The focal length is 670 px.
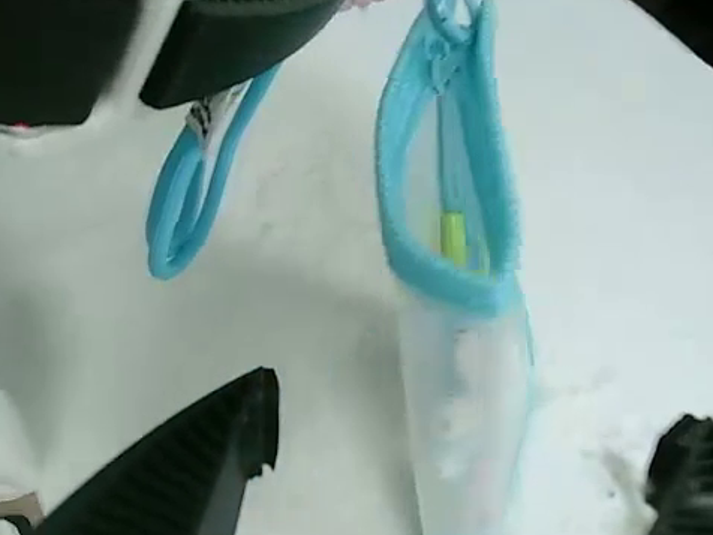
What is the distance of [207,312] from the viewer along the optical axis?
344 millimetres

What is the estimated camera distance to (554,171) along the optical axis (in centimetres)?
43.5

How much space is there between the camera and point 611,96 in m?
0.48

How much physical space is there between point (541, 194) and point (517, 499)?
19.0 cm

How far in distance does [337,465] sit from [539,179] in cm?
22.4

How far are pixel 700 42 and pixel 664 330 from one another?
170.9cm

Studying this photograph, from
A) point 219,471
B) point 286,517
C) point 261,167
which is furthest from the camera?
point 261,167

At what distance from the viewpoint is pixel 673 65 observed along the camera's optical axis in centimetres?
51.0

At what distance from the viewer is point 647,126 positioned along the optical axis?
1.544 ft

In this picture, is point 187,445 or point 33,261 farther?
point 33,261

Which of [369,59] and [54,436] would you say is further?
[369,59]

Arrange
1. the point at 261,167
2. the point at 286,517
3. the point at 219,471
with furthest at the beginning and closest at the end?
the point at 261,167 > the point at 286,517 > the point at 219,471

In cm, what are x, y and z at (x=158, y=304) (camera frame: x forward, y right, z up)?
(34.1, -10.2, -1.9)

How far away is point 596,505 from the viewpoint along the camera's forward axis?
0.32m

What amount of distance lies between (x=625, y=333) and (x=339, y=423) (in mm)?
169

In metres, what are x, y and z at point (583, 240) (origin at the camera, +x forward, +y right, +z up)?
(0.409, 0.134, 0.016)

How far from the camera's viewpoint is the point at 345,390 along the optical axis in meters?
0.33

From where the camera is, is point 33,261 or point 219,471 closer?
point 219,471

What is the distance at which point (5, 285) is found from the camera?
333 millimetres

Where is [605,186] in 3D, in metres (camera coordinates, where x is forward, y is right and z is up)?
(0.435, 0.156, 0.050)

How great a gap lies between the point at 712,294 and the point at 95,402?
0.34 metres

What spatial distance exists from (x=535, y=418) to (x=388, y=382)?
0.249ft

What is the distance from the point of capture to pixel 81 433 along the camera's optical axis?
0.30m
